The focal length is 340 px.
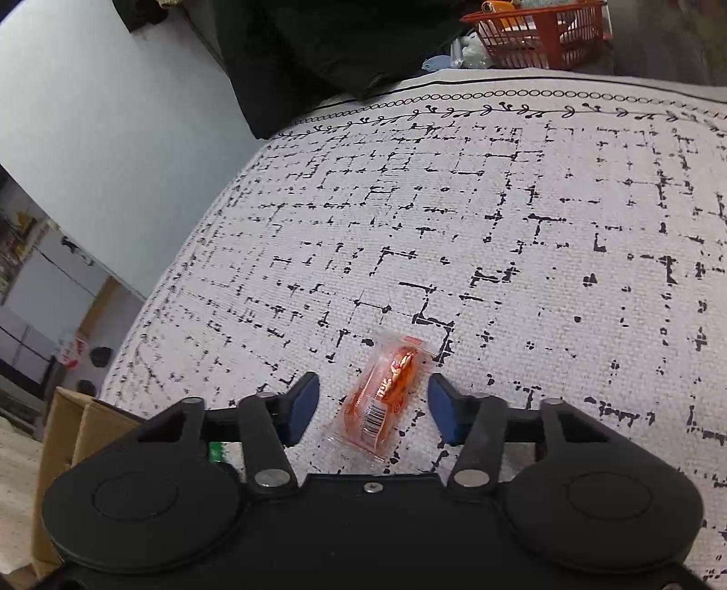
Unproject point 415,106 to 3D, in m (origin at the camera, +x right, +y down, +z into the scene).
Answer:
(0.043, -0.201, 0.310)

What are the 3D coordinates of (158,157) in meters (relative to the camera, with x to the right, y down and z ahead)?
(-0.838, -0.553, 1.040)

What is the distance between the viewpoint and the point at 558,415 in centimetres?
7.9

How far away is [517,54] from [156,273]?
1380 millimetres

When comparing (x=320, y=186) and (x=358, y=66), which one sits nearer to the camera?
(x=320, y=186)

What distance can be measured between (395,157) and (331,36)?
214 mm

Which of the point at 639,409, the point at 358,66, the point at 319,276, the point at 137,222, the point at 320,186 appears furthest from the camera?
the point at 137,222

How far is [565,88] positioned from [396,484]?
330mm

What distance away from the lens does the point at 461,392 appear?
14.9 centimetres

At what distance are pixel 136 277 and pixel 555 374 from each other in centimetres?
141.5

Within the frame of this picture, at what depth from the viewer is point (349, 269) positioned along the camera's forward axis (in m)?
0.230

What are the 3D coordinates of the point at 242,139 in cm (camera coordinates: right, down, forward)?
(-57.9, -70.9, 130.2)

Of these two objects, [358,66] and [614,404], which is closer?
[614,404]

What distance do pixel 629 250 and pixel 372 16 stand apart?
41.1 centimetres

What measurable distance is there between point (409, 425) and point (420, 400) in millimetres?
13

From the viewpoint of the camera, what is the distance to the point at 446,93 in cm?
29.7

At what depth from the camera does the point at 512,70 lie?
280 millimetres

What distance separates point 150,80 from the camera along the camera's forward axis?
89.0 cm

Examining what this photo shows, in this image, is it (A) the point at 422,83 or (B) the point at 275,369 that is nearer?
(B) the point at 275,369

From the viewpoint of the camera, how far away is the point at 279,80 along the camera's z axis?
369 millimetres

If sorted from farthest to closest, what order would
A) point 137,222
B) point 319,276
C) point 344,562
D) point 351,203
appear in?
point 137,222 > point 351,203 > point 319,276 > point 344,562

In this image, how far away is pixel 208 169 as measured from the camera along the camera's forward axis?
48.20 inches

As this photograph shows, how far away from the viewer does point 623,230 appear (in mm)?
145
